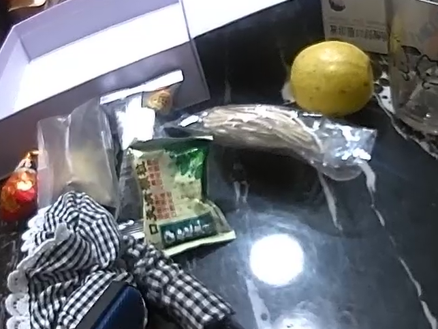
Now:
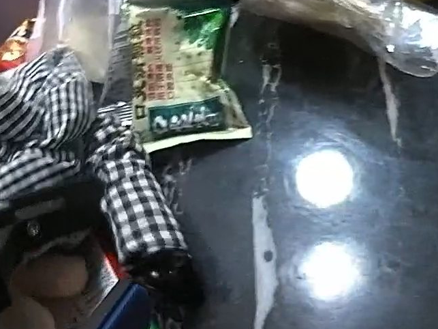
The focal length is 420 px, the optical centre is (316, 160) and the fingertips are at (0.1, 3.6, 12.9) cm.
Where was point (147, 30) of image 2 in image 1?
[149, 168]
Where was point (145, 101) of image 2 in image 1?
[156, 221]
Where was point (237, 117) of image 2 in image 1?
[223, 225]
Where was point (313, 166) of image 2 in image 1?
[282, 251]
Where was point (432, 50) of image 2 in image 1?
[354, 157]
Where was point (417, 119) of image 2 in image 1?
[350, 208]
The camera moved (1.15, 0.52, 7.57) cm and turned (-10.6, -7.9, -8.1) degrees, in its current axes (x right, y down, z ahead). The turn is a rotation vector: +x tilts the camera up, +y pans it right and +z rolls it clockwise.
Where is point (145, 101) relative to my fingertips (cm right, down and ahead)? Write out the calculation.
Match in image 1: (156, 221)
Lens distortion: noticeable, but triangulation still works here
With the camera's turn undone = (156, 221) rotated by (10.6, 7.9, 8.1) degrees = (219, 124)
Disparity in x = 219 - 145 = 74 px
Pixels from centre = 219 - 316 = -97 px
Depth = (focal length · move right - pixels from centre · move ahead) / disparity = (420 · 1.15 - (-97) · 7.57) / 74 = (483 - (-734.29)) / 74 = 1217.29 / 74 = 16.4 cm
Right of the camera ≈ -7.2 cm
Down from the camera ≈ -2.5 cm
Offset = (right, down, depth) - fingertips = (-7.2, -2.5, 16.4) - (0.1, 3.6, 12.9) = (-7.3, -6.1, 3.5) cm
Would the fingertips close on that exact spot? no
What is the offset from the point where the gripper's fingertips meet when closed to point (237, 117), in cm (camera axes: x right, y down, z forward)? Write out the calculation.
Match in image 1: (223, 225)
Lens distortion: small
With the camera's turn undone = (223, 225) rotated by (10.6, 7.9, 8.1) degrees = (280, 137)
Disparity in x = 280 - 237 = 43 px
Pixels from centre = 280 - 316 = -36 px
Depth = (focal length · move right - pixels from centre · move ahead) / disparity = (420 · 1.15 - (-36) · 7.57) / 43 = (483 - (-272.52)) / 43 = 755.52 / 43 = 17.6 cm
Right of the camera = (x - centre x) · depth / focal length = (237 - 316) · 17.6 / 420 = -3.3 cm
Down from the camera = (y - centre y) · depth / focal length = (117 - 160) · 17.6 / 420 = -1.8 cm
Offset = (right, down, depth) - fingertips = (-3.3, -1.8, 17.6) - (0.1, 3.6, 12.9) = (-3.4, -5.4, 4.7) cm
Would the fingertips close on that exact spot? no
